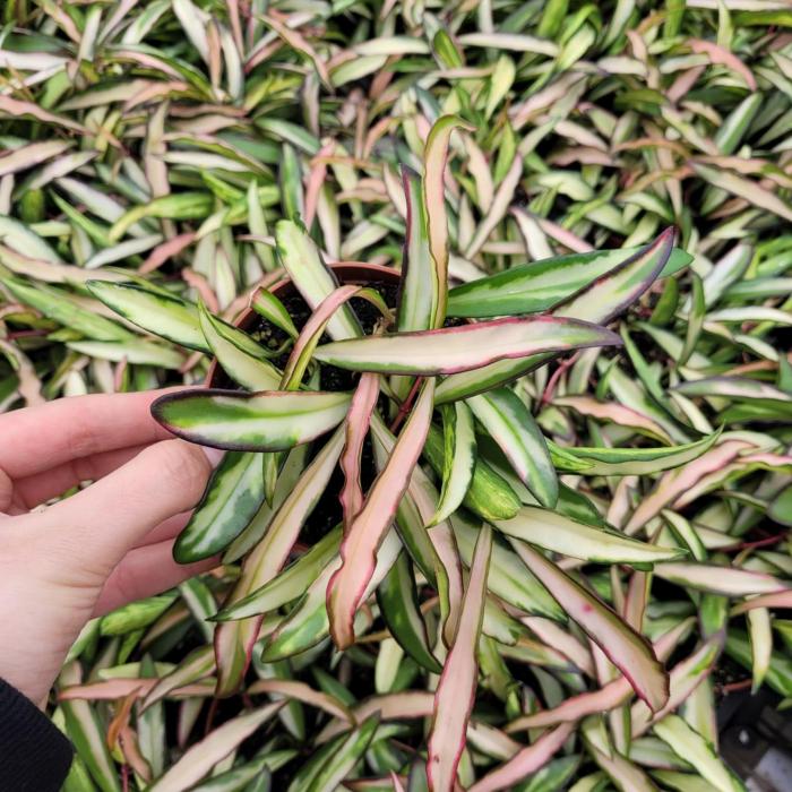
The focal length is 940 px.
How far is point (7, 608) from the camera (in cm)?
28.4
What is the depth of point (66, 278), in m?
0.44
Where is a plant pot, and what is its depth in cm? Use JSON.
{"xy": [290, 290], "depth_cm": 36.2}
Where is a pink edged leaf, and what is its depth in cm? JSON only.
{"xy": [464, 345], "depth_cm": 27.7}
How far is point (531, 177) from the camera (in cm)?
48.9
